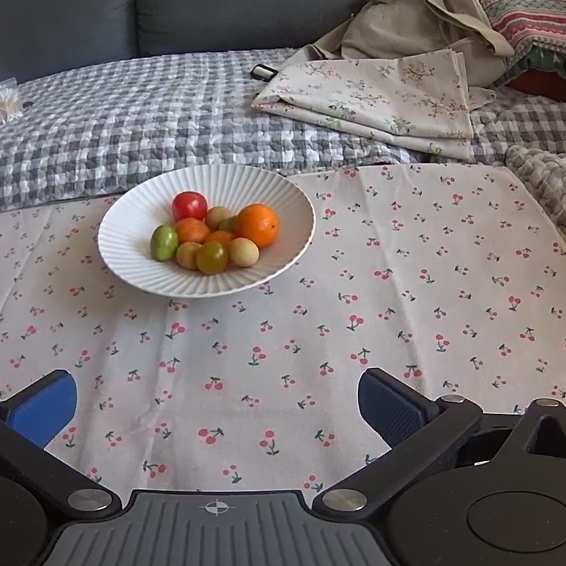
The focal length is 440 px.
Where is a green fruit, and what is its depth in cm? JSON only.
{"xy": [164, 242], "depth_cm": 41.6}
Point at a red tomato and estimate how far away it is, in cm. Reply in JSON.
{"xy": [189, 203], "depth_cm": 45.6}
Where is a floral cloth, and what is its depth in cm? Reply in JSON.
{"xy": [439, 277], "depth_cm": 38.0}
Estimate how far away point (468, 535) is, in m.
0.044
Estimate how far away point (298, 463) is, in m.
0.274
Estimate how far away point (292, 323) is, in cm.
37.3
